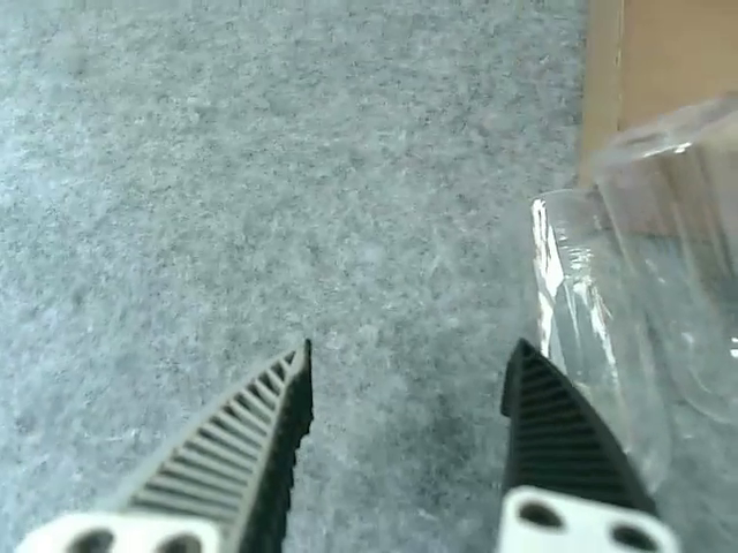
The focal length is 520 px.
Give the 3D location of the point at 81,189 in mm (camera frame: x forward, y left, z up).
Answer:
(224, 123, 40)

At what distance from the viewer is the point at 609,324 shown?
0.526 feet

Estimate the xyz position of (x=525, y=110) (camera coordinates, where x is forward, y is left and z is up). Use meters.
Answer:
(0.215, -0.065, 0.071)

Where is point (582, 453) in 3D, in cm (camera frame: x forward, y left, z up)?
(8.4, -3.5, -2.8)

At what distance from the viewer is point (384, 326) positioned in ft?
0.609

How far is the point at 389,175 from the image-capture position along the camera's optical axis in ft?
0.688

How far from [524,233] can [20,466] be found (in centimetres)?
19.8

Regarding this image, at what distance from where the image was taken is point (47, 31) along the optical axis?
26.7 centimetres

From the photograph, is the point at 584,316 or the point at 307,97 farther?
the point at 307,97

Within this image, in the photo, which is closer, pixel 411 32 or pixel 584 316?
pixel 584 316

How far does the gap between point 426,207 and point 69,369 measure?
0.147 meters

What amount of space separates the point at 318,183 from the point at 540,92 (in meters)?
0.100

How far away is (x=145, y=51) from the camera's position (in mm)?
253

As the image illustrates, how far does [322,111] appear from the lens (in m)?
0.226

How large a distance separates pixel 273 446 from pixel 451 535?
3.59 inches

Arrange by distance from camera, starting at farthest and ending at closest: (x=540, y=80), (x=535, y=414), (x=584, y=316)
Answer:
1. (x=540, y=80)
2. (x=584, y=316)
3. (x=535, y=414)

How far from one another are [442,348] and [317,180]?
0.086m

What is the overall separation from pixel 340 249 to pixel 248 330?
0.046 metres

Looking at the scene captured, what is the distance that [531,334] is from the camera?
0.586ft

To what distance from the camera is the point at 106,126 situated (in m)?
0.237

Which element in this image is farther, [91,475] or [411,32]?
[411,32]

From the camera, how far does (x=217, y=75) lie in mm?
242

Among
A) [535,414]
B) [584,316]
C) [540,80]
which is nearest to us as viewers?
[535,414]
